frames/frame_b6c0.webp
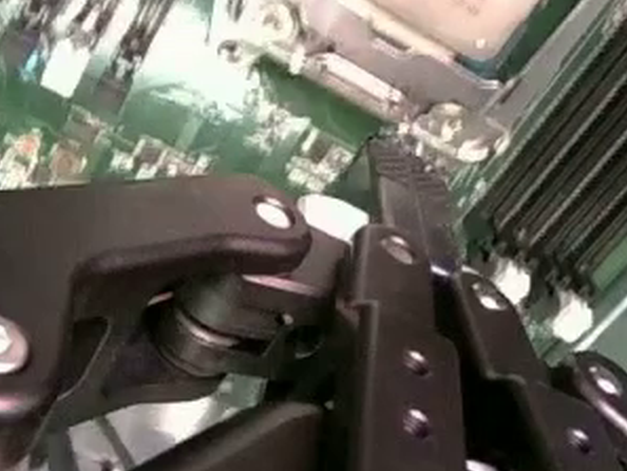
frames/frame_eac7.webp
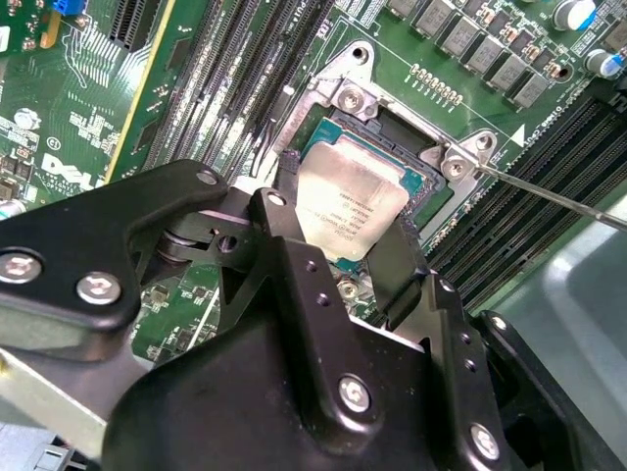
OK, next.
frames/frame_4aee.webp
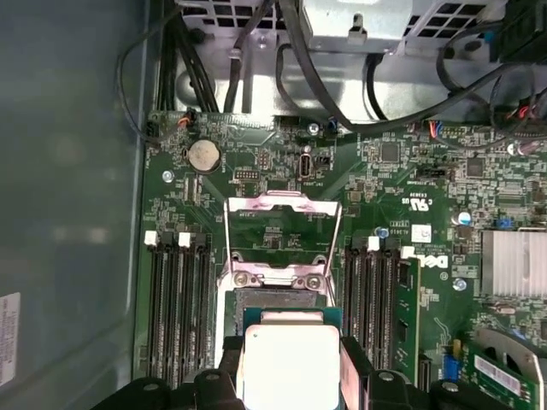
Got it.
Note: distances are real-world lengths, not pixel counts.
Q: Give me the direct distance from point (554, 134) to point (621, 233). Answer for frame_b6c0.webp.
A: The real-world distance between point (554, 134) and point (621, 233) is approximately 35 mm.
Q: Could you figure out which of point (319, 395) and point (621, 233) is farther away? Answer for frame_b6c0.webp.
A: Ranking point (319, 395) and point (621, 233) by depth, the farther comes out as point (621, 233).
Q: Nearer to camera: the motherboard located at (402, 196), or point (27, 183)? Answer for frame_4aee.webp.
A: Of point (27, 183) and the motherboard located at (402, 196), the one nearer the lens is point (27, 183).
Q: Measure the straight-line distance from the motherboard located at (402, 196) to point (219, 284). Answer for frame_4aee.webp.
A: In the real scene, the motherboard located at (402, 196) and point (219, 284) are separated by 133 mm, point to point.
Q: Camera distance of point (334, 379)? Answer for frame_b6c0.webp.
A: The estimated depth of point (334, 379) from the camera is 94 mm.
